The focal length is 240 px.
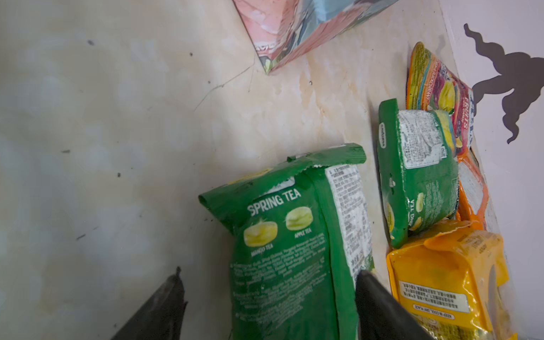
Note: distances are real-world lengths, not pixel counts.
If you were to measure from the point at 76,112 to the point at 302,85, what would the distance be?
0.487ft

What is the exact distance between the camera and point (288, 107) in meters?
0.180

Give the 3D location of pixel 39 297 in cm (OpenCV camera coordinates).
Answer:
(-8.8, 4.5, 9.2)

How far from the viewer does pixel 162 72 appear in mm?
124

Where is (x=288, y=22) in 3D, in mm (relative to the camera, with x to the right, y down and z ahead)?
(10, -83, 136)

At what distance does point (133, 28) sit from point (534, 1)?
2.175ft

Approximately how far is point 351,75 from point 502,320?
28.2cm

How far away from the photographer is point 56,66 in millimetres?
97

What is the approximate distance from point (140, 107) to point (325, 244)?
0.390ft

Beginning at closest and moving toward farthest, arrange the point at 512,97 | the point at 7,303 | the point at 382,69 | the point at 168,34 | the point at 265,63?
the point at 7,303, the point at 168,34, the point at 265,63, the point at 382,69, the point at 512,97

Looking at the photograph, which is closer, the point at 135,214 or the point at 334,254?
the point at 135,214

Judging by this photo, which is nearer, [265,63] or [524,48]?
[265,63]

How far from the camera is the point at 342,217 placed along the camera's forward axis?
5.92 inches

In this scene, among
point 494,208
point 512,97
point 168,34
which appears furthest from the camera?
point 494,208

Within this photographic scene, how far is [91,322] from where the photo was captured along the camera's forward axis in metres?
0.101

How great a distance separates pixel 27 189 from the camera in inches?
3.58

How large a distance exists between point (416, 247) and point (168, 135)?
0.776 ft

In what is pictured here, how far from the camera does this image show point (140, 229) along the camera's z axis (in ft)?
0.374

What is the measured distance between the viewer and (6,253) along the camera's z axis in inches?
3.44

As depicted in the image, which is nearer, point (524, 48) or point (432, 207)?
point (432, 207)

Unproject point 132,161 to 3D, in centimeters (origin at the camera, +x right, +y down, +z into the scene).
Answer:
(-6.7, -0.4, 11.3)

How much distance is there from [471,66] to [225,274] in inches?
25.30

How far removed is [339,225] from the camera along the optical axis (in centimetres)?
14.7
